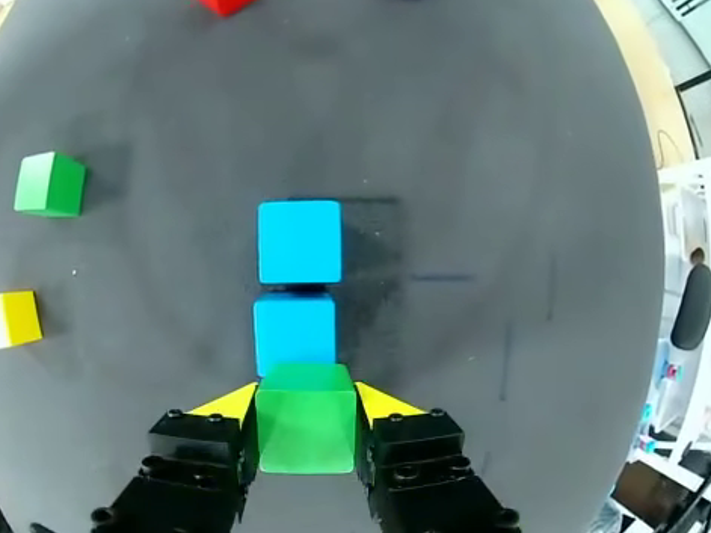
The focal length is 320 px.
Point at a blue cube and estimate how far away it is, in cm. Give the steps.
Pixel: (299, 233)
Edge pixels: (258, 242), (340, 242)
Span in the image = 340 - 258 = 82 px
Actual span ≈ 2.9 cm
Depth = focal length · actual span / span in the image = 320 · 2.9 / 82 = 11.3 cm
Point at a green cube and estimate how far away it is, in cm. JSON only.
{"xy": [305, 402], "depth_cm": 8.7}
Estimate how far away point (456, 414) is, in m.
0.147
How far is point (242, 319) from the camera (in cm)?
14.3
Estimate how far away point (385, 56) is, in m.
0.141
